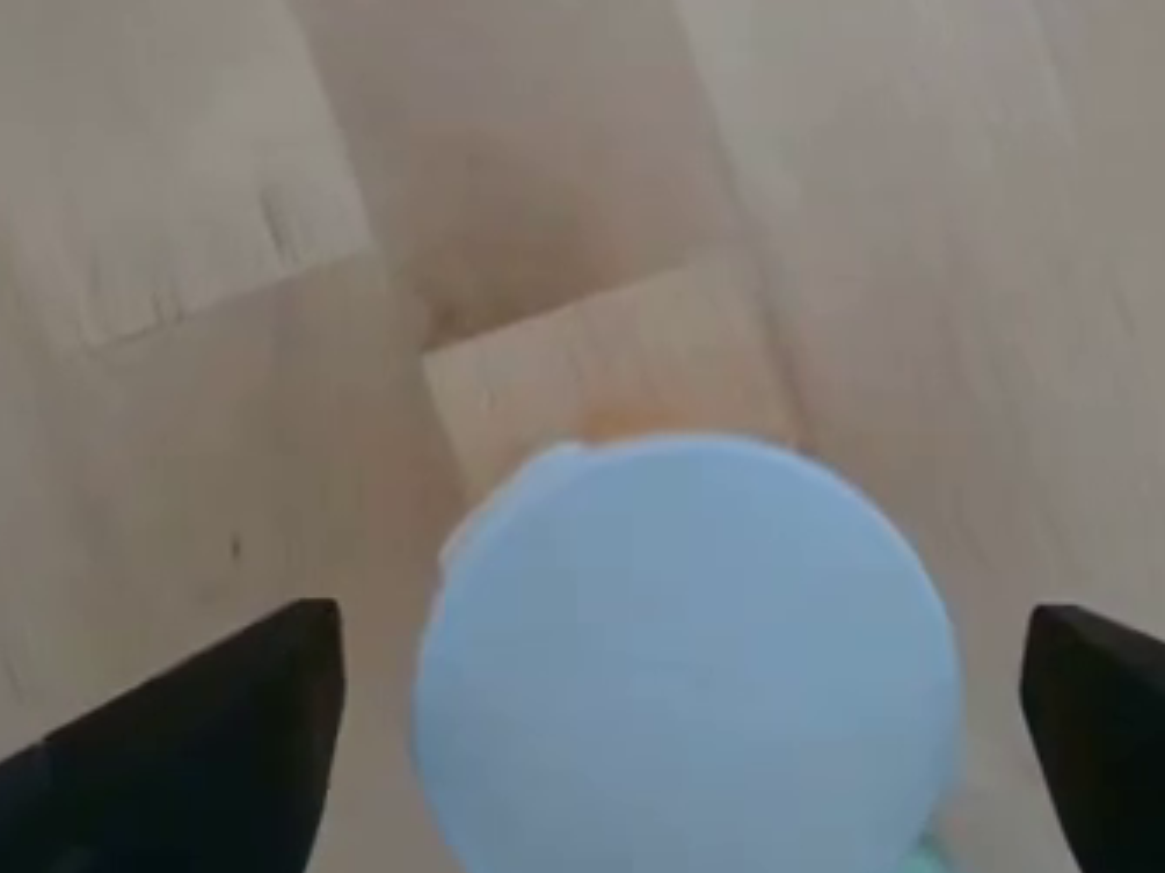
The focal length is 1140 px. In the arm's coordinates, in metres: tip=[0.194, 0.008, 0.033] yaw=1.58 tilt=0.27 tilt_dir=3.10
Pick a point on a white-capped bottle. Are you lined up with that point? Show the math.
White-capped bottle: at (690, 739)
Going straight down, the gripper lands at: (689, 661)
Error right in the picture ≈ -0.002 m
Error up in the picture ≈ -0.001 m
Picture right, in the arm's axes = (cos(yaw), sin(yaw)) = (cos(1.58), sin(1.58)) = (-0.009, 1.000)
Picture up, in the arm's axes = (-sin(yaw), cos(yaw)) = (-1.000, -0.009)
Move = error right * picture right + error up * picture up = -0.002 * (-0.009, 1.000) + (-0.001) * (-1.000, -0.009) = (0.001, -0.002) m
Target = tip + move = (0.194, 0.008) + (0.001, -0.002) = (0.195, 0.006) m
Length of the move = sqrt(0.001^2 + (-0.002)^2) = 0.002 m
Lined up (within 0.02 m)? 0.002 < 0.02, so yes
